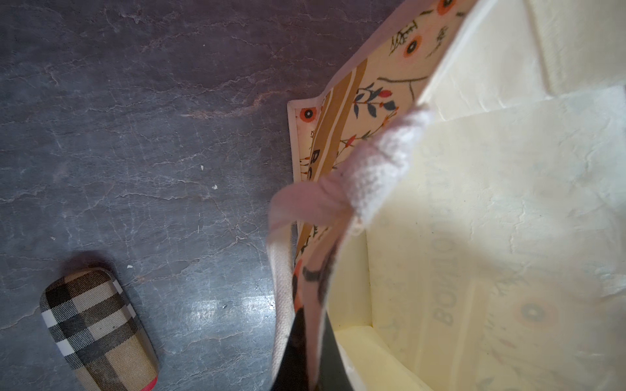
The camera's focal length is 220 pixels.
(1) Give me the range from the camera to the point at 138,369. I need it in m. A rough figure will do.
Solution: approximately 0.25 m
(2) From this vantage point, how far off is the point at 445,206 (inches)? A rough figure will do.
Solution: approximately 10 in
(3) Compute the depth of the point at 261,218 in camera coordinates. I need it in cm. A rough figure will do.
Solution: approximately 32 cm
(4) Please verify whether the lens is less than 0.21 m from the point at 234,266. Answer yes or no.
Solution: no
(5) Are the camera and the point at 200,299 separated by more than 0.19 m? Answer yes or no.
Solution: yes
